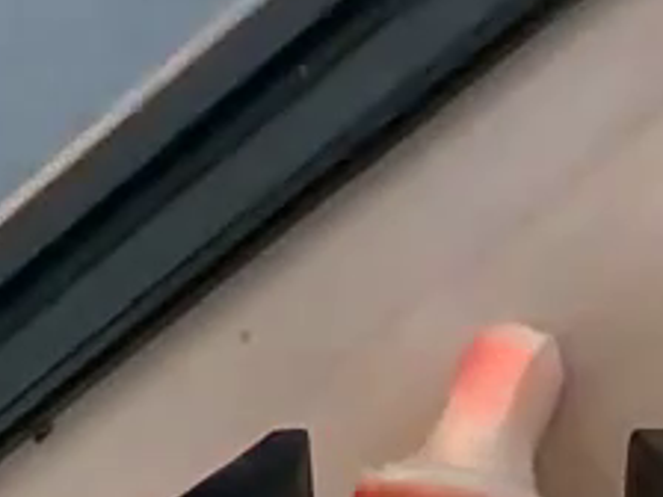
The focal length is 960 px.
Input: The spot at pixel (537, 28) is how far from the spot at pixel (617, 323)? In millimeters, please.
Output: 40 mm
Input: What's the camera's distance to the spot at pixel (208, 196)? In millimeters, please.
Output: 119 mm
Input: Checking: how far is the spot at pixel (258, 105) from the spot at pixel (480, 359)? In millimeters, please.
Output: 42 mm
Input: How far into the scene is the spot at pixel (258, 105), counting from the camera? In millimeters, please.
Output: 119 mm
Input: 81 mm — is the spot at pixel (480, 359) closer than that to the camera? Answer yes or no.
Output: no
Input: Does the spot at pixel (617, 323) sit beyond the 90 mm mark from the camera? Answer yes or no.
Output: yes
